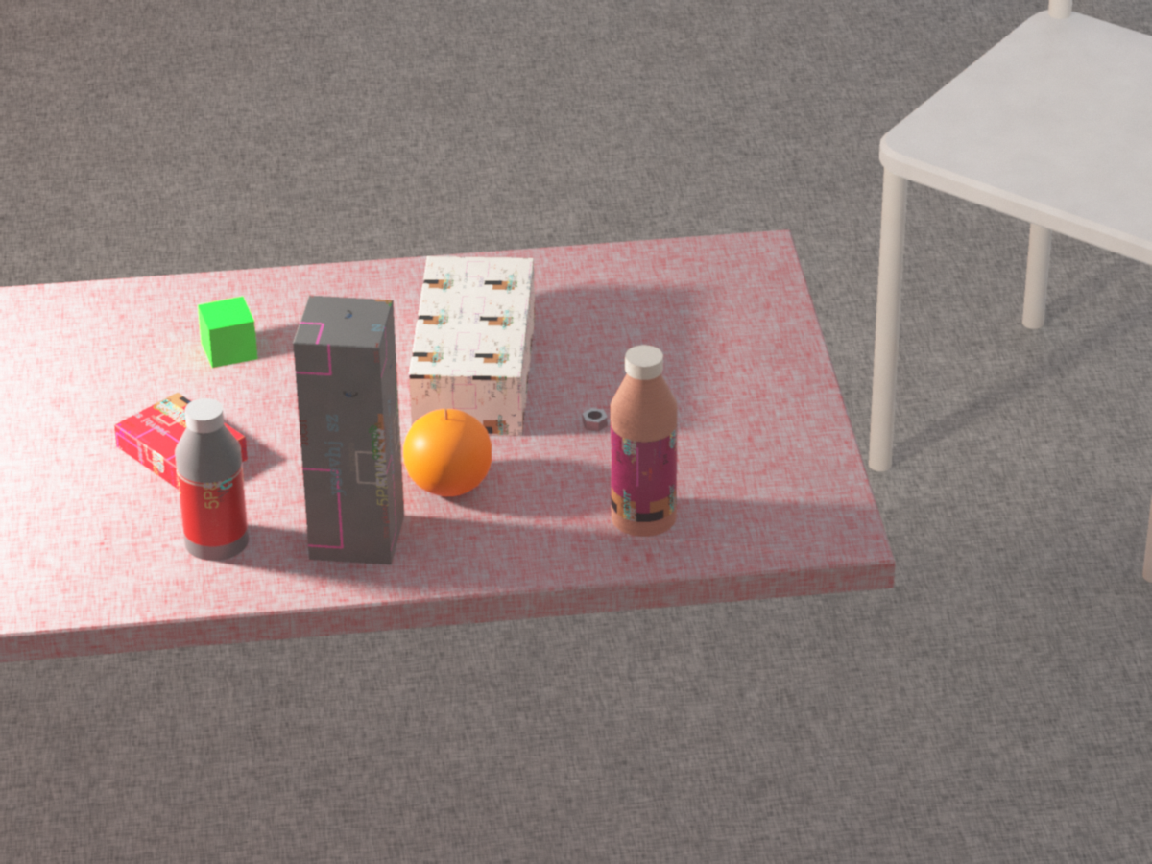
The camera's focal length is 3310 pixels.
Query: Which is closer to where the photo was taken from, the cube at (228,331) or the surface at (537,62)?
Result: The cube at (228,331) is nearer.
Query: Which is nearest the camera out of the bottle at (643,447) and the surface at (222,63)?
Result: The bottle at (643,447) sits closer.
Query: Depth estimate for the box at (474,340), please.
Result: Estimated at 2.86 meters.
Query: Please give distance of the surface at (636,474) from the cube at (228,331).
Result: I get 0.44 meters.
